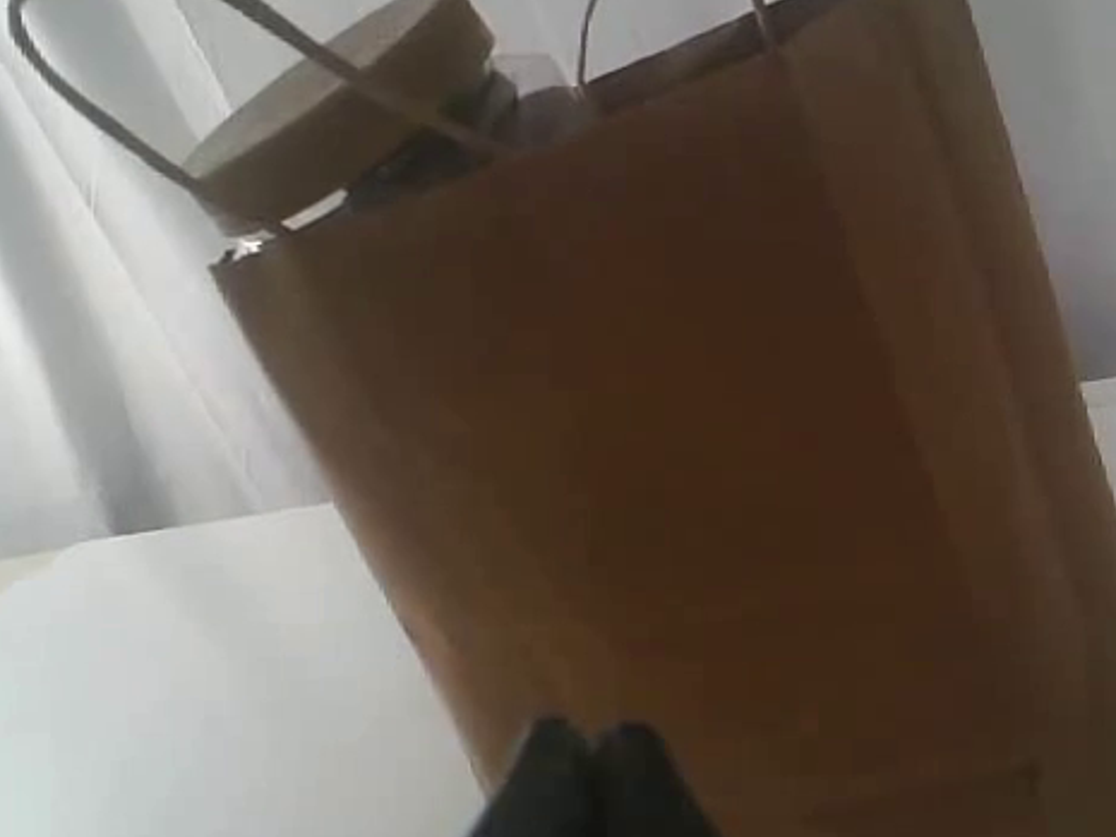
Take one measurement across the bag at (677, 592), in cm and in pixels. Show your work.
Real size ≈ 22.5 cm
Opposite edges: (445, 697), (1082, 411)
Apparent size = √((1082 − 445)² + (697 − 411)²) = 698 px
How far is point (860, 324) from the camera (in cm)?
27.5
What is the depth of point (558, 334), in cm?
29.2
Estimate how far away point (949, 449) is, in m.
0.294
